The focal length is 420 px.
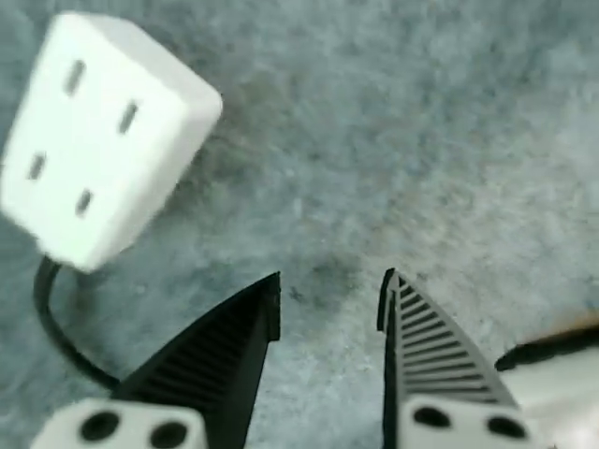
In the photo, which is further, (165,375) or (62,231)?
(62,231)

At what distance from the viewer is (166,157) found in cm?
10.4

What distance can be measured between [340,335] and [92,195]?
4.25 inches

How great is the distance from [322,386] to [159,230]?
0.329 ft

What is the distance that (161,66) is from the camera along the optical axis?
0.324 ft

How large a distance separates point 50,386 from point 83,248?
9.3 centimetres

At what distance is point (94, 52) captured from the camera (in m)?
0.091

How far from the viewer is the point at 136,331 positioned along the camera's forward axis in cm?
16.1

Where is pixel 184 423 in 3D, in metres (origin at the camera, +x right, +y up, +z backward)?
(-0.018, -0.035, -0.073)

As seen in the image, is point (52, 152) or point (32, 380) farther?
point (32, 380)

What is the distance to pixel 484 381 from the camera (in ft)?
0.281

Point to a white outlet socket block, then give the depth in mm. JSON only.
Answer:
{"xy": [104, 140], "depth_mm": 100}

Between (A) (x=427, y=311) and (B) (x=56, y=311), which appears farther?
(B) (x=56, y=311)

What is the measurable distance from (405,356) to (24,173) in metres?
0.100

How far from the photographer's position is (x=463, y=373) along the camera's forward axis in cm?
8.8

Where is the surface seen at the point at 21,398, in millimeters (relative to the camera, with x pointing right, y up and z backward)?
(-111, -73, -175)

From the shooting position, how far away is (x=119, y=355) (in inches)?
6.56

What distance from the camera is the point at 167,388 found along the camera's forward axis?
0.281ft
